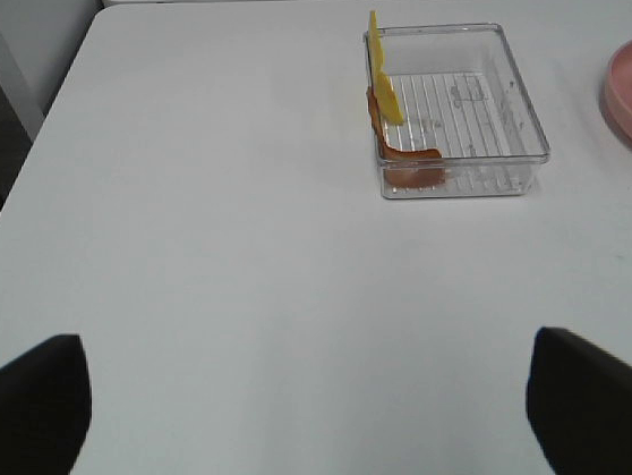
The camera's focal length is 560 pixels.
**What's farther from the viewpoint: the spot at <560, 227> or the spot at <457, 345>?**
the spot at <560, 227>

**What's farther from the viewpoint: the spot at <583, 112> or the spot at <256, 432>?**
the spot at <583, 112>

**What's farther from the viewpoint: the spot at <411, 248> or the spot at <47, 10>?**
the spot at <47, 10>

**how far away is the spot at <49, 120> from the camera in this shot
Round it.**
around 0.55 m

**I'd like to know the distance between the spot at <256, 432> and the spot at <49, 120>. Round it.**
around 0.38 m

